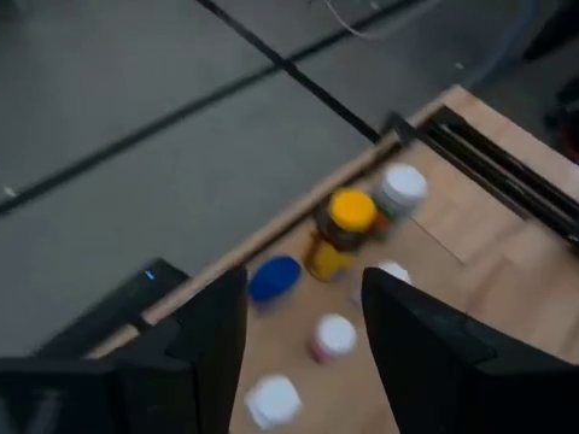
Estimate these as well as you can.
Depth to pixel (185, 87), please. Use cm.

About 194cm

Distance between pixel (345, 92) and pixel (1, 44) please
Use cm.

About 177cm

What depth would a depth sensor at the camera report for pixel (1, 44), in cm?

About 191cm

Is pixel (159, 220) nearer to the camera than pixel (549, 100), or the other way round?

Pixel (159, 220)

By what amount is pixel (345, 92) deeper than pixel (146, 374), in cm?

About 205cm

